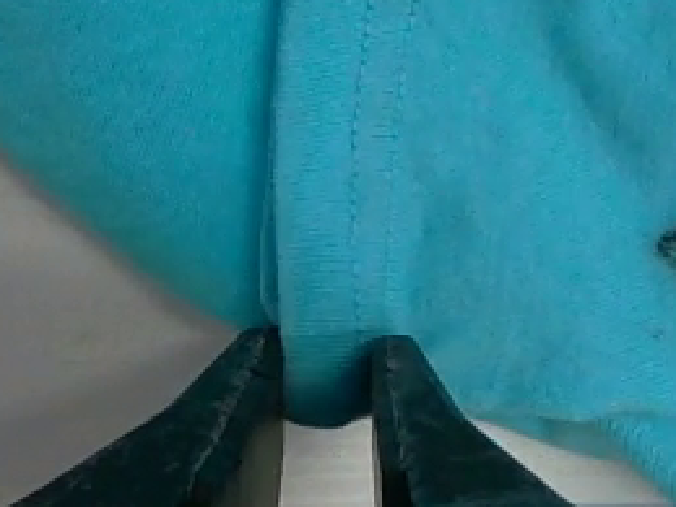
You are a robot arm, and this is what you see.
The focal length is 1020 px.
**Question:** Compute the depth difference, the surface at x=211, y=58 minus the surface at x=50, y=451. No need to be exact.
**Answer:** Estimated -0.02 meters.

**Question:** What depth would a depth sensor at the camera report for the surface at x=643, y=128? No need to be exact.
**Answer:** Roughly 0.15 meters.

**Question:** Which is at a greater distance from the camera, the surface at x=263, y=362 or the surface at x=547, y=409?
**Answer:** The surface at x=547, y=409.

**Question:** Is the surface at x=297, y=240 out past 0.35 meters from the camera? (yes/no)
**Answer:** No.

